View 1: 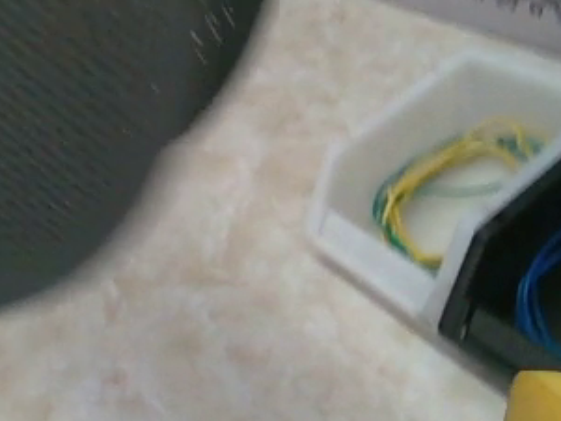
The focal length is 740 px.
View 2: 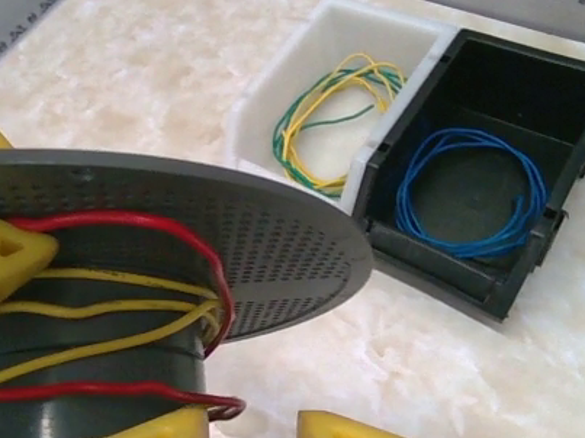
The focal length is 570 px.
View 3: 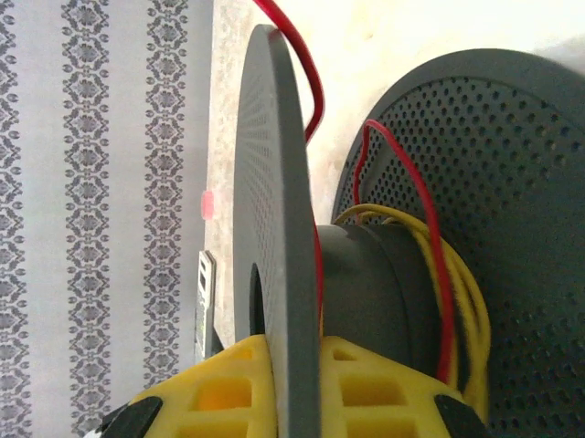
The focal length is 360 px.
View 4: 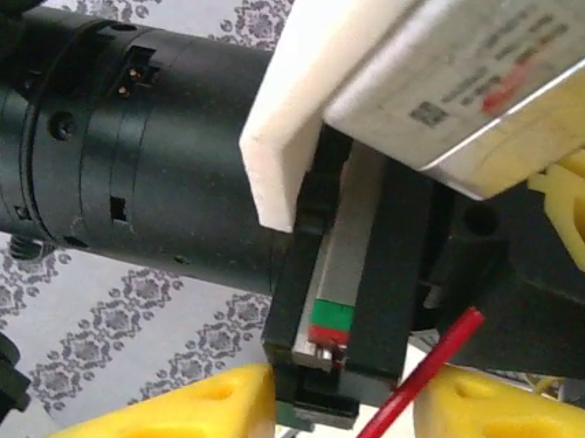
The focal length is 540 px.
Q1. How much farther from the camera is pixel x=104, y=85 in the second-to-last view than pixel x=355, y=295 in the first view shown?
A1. 0.125 metres

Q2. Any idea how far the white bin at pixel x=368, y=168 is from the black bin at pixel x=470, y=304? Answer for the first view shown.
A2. 0.133 metres

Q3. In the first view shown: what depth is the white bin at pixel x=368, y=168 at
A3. 0.522 metres

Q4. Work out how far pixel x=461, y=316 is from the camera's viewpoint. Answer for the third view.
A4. 0.111 metres

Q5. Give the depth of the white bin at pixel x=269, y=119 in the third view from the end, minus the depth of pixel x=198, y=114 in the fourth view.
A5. 0.374 metres

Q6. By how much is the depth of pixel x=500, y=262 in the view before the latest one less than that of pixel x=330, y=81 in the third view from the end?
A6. 0.409 metres

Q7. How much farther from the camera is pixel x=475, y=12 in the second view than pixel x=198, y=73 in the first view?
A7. 0.417 metres

